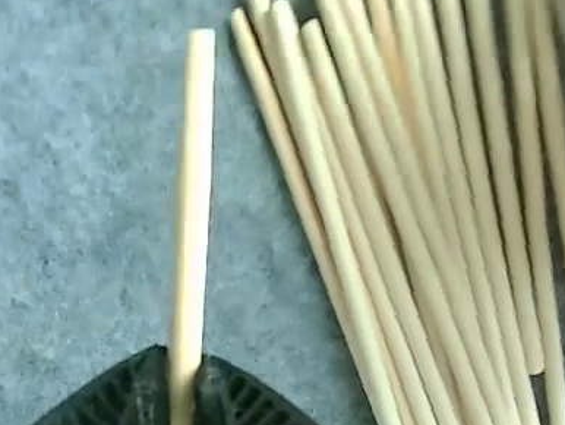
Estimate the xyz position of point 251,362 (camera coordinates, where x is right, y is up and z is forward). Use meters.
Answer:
(-0.009, -0.044, 0.191)

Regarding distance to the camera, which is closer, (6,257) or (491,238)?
(6,257)

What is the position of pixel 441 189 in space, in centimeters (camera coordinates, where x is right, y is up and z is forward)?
(4.5, 0.6, 19.5)

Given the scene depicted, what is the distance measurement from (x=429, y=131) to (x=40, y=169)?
0.361 feet

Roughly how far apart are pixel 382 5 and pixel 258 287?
0.284 ft

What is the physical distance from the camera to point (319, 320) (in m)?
0.19

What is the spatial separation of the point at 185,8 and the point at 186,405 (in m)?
0.11

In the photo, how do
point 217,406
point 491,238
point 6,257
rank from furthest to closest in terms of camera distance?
point 491,238, point 6,257, point 217,406

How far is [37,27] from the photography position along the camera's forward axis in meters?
0.18

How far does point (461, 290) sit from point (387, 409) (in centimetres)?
4.1

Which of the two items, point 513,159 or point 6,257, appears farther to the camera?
point 513,159

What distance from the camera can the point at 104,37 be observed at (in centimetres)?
18.1

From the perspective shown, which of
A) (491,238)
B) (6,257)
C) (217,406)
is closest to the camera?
(217,406)

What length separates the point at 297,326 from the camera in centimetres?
19.3

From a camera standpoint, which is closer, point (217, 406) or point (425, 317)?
point (217, 406)

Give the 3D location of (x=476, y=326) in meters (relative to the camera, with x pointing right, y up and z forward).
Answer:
(0.057, -0.033, 0.198)

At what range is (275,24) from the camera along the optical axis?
18.5 cm

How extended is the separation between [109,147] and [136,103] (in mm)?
15

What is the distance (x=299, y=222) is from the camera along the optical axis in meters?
0.19

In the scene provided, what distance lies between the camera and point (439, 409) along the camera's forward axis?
0.20 m

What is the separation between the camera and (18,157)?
17.8cm

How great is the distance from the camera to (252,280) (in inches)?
7.51

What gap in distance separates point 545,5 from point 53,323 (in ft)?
0.55
